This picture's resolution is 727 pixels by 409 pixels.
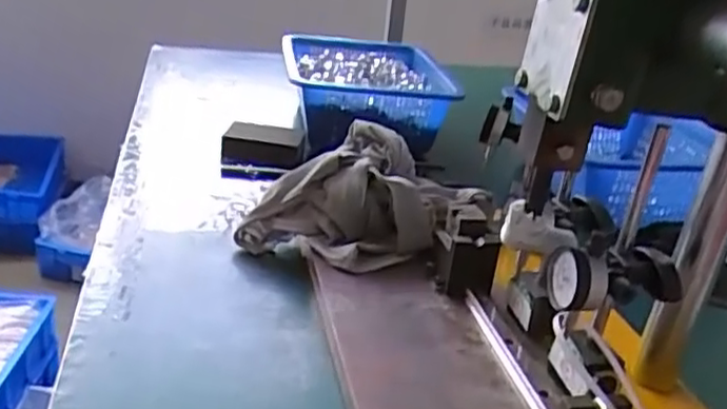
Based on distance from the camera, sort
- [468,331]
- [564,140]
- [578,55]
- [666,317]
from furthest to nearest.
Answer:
[468,331] > [666,317] > [564,140] > [578,55]

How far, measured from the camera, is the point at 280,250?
0.70 meters

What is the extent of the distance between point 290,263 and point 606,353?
12.66 inches

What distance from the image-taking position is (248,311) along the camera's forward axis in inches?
23.67

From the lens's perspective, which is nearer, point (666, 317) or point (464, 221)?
point (666, 317)

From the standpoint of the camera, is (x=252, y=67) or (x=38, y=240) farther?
(x=38, y=240)

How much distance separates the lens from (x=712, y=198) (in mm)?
460

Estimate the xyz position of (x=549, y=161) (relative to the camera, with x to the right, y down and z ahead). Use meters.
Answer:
(0.109, -0.025, 0.424)

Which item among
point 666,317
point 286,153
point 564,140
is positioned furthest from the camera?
point 286,153

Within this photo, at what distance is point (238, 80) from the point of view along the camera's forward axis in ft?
4.44

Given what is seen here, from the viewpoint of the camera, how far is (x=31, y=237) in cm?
222.3

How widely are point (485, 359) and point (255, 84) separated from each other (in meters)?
0.90

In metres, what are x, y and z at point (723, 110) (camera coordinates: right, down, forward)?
(0.202, -0.053, 0.404)

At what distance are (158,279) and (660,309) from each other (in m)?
0.41

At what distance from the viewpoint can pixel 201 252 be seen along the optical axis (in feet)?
2.27

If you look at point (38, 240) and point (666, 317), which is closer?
point (666, 317)

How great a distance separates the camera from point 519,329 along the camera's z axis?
1.870 ft

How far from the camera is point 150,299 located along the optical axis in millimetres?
608

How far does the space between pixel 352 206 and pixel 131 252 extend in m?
0.22

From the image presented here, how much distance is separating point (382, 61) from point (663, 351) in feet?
2.15

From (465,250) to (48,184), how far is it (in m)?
2.33

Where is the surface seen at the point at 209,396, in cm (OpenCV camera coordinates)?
(-10.5, 13.1, 49.1)

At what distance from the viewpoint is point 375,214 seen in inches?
28.02
